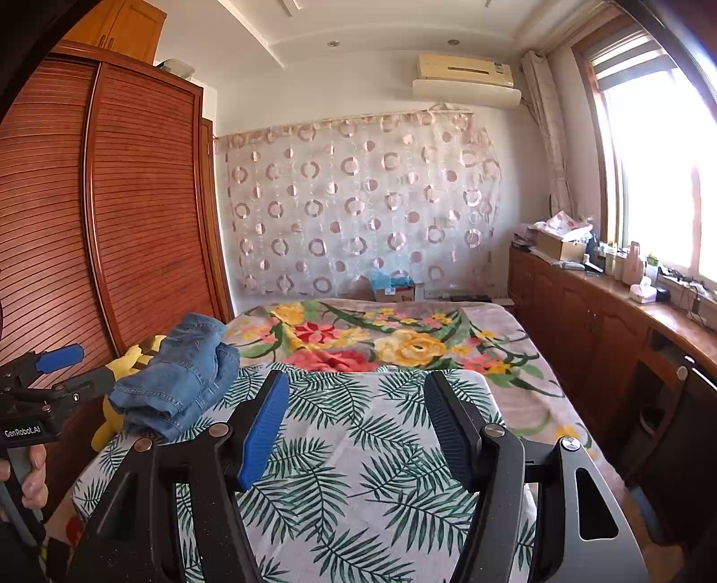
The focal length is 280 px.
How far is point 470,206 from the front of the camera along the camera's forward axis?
6.976ft

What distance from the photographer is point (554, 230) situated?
161.1 centimetres

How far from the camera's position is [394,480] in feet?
1.301

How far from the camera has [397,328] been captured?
1.494 m

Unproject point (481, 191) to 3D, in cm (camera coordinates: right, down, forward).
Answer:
(105.8, -101.6, 206.3)

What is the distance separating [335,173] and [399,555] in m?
2.429

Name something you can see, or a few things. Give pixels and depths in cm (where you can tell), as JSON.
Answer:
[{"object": "wooden bench", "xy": [628, 310]}, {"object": "air conditioner", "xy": [466, 81], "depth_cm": 152.3}]

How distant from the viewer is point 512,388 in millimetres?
911

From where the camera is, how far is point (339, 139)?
6.784 ft

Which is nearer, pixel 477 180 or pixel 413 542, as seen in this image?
pixel 413 542

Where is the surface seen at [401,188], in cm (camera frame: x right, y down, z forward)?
(39.5, -102.6, 216.9)

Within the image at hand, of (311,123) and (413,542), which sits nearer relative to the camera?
(413,542)

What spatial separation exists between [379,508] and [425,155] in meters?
2.364

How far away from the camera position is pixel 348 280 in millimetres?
2524

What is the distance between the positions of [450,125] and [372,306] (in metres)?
1.643

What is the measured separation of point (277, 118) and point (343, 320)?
1.904 metres

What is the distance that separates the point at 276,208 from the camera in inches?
92.77
